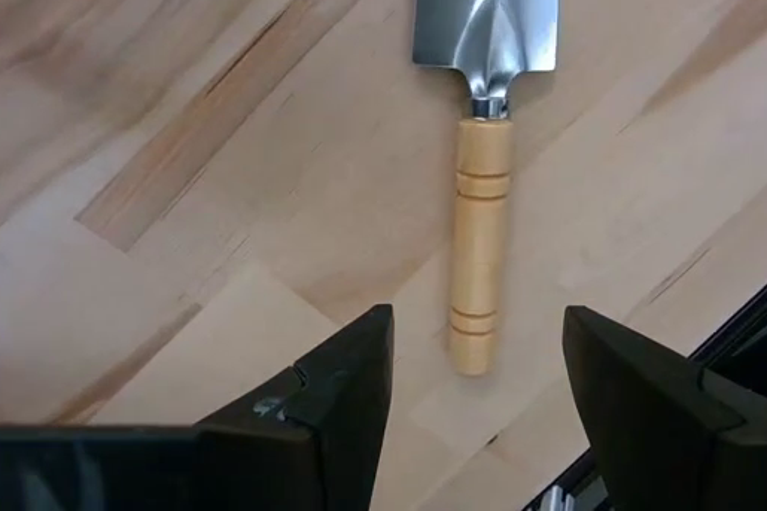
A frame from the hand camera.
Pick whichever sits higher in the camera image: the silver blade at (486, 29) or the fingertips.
The silver blade at (486, 29) is higher in the camera image.
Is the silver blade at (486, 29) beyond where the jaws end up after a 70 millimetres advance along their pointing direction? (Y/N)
N
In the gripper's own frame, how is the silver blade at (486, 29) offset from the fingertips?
The gripper should go 0.5 centimetres right, 6.7 centimetres up and 5.9 centimetres forward.
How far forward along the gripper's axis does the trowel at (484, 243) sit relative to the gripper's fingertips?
Still 5.9 centimetres.
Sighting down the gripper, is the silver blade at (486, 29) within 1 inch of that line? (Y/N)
N
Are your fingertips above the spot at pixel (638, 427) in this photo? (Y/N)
Y.
